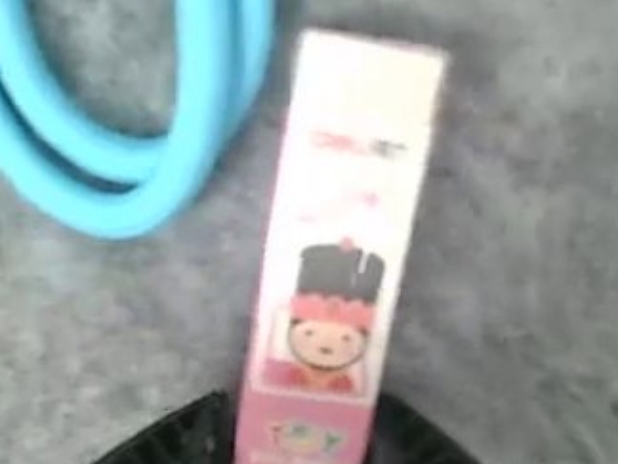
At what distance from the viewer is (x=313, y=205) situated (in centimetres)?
10.5

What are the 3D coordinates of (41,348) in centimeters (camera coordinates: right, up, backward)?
(-3.7, -1.6, -11.9)

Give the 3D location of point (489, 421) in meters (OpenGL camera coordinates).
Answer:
(0.026, -0.027, -0.121)

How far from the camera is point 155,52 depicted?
0.358 ft

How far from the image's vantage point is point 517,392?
0.12 metres

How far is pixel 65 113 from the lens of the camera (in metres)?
0.11

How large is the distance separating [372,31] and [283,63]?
1.2 centimetres

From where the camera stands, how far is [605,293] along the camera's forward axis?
4.57 inches

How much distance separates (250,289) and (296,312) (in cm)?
1.0

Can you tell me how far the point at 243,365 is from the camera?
0.12 meters

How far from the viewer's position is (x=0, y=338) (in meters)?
0.12

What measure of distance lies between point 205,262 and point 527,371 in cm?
4.7

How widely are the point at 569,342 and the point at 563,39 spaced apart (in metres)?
0.04

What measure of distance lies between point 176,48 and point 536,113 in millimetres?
46

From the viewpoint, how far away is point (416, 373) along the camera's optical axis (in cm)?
11.9

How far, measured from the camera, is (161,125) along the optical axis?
0.11 m

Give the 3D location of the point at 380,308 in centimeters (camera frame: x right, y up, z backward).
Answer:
(0.9, -1.0, -10.8)

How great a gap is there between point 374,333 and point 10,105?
54mm
